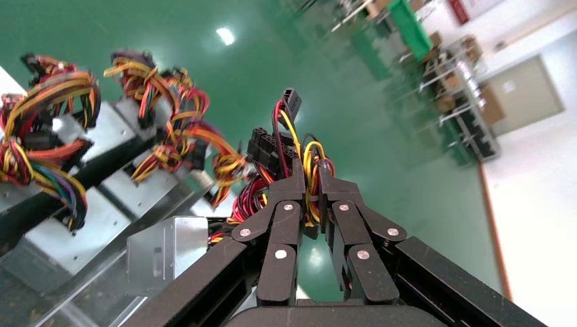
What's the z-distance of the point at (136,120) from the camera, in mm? 416 mm, roughly.
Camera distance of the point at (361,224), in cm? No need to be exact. 10 cm.
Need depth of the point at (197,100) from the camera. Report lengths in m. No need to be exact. That's 0.42 m.
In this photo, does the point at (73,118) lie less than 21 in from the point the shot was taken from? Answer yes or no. Yes.
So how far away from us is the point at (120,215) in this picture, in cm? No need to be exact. Roughly 36 cm.
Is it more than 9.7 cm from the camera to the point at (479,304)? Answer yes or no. No.
